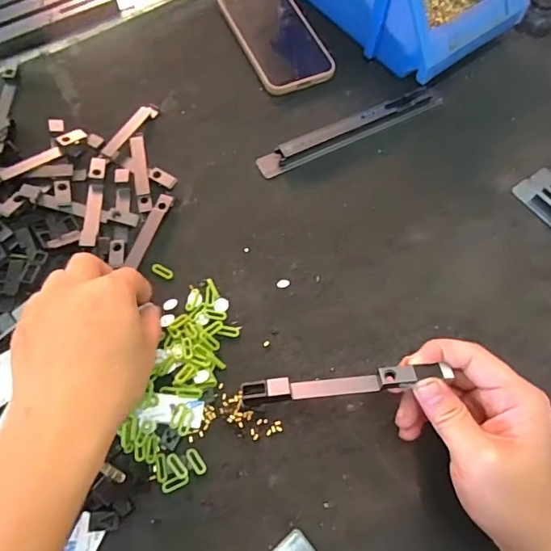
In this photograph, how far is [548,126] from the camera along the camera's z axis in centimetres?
47.5

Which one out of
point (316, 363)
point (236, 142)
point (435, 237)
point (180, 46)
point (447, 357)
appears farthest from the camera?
point (180, 46)

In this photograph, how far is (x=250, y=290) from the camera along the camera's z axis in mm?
389

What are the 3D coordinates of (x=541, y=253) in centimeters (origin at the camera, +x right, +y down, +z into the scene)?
(23.3, -1.9, 39.8)

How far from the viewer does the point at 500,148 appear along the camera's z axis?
1.478 feet

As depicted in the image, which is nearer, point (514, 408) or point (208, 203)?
point (514, 408)

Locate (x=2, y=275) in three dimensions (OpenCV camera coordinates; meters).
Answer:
(-0.221, 0.000, 0.369)

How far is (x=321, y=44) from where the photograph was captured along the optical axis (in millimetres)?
493

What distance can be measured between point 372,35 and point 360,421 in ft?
1.24

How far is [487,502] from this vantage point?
10.50 inches

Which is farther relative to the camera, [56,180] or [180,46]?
[180,46]

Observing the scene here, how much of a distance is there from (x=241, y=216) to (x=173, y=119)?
5.32 inches

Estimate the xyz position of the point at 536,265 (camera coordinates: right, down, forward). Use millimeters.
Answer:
(226, -9, 394)

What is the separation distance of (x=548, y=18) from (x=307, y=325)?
0.44 metres

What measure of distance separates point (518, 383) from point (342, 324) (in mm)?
135

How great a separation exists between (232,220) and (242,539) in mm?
253

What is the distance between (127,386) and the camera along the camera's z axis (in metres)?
0.27

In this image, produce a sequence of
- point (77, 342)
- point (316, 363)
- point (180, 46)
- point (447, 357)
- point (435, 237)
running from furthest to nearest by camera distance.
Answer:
1. point (180, 46)
2. point (435, 237)
3. point (316, 363)
4. point (447, 357)
5. point (77, 342)

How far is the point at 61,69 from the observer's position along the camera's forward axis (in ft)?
1.57

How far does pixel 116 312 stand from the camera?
11.14 inches

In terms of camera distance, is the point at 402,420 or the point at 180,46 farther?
the point at 180,46

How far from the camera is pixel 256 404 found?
1.141 feet

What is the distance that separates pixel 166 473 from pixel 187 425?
0.04 m
